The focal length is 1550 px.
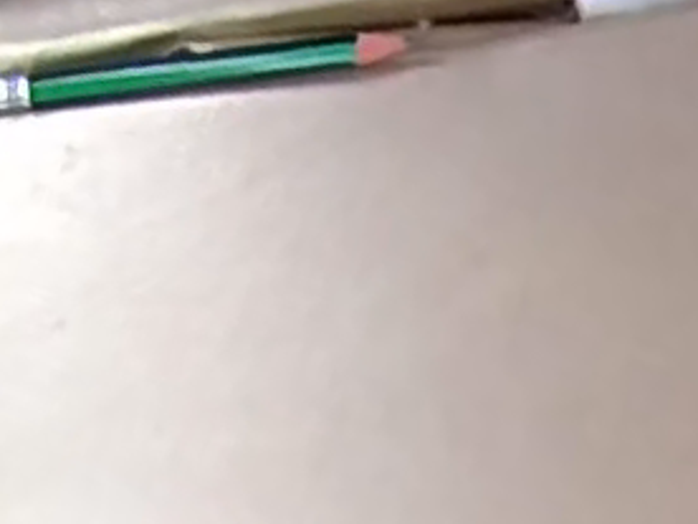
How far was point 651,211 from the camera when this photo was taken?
1.083ft

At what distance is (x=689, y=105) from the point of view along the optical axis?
0.338m

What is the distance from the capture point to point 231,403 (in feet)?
1.042

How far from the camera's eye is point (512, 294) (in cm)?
32.5

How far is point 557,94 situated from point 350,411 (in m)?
0.084

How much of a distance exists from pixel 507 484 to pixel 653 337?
4.4cm

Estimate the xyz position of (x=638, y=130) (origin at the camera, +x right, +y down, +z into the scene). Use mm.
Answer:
(63, -29, 337)

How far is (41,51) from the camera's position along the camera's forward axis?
350 millimetres

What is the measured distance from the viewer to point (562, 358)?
320 mm

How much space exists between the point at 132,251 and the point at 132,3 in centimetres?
6.1

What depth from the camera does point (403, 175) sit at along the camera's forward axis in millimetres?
335

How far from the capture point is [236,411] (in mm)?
317

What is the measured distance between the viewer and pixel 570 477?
309mm

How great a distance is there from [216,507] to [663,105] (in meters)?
0.130

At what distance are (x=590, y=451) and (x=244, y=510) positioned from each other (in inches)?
2.76

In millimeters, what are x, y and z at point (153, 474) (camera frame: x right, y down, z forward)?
(-39, 43, 313)

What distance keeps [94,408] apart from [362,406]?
5.5 centimetres

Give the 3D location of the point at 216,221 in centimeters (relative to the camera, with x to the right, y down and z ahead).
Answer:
(-2.9, -0.9, 33.3)
